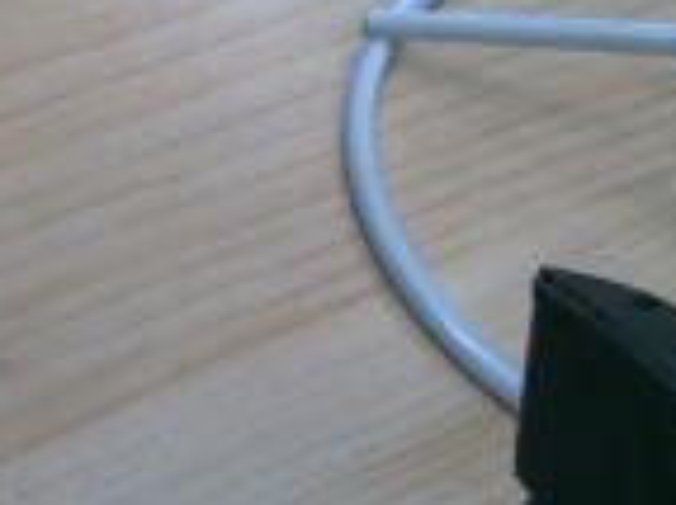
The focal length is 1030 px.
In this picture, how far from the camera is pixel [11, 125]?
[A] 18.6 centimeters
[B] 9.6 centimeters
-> A
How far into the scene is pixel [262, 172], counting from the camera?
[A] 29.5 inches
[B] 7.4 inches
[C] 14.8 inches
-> B
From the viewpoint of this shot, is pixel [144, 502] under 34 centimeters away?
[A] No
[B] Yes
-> B
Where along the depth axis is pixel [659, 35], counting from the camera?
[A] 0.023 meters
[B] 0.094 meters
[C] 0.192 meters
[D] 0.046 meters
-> C
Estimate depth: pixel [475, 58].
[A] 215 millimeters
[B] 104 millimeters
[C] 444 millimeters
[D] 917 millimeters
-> A
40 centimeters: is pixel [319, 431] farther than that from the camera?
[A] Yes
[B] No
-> B
